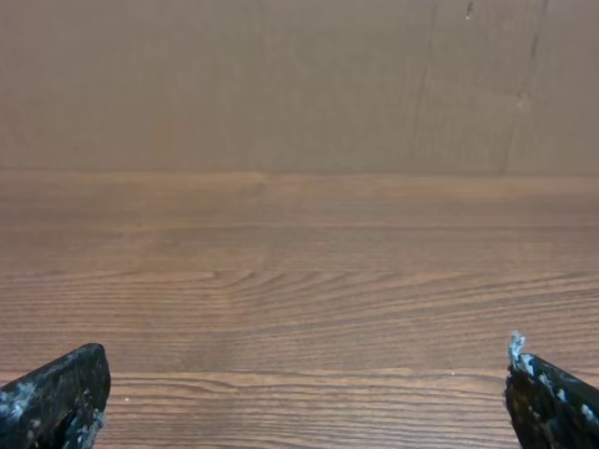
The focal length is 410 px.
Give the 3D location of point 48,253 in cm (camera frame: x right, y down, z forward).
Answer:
(-26.5, 3.1, 43.6)

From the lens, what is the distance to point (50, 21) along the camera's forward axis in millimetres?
536

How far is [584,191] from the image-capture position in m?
0.563

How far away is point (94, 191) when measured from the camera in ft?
1.861

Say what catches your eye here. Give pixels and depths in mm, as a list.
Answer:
- brown cardboard wall (291, 75): 559 mm

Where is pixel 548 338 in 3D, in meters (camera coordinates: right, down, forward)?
(0.205, 0.094, 0.323)

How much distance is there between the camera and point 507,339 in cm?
32.4

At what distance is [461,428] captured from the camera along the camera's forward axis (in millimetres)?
258

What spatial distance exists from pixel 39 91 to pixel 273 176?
0.348 m

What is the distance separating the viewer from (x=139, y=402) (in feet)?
0.915

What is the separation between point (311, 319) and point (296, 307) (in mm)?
21

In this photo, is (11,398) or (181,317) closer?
(11,398)

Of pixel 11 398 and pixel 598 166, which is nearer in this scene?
pixel 11 398

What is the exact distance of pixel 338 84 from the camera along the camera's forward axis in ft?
1.846

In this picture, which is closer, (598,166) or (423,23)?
(423,23)

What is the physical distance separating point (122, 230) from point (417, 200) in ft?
1.218

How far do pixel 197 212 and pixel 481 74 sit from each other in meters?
0.428

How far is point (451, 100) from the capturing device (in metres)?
0.570
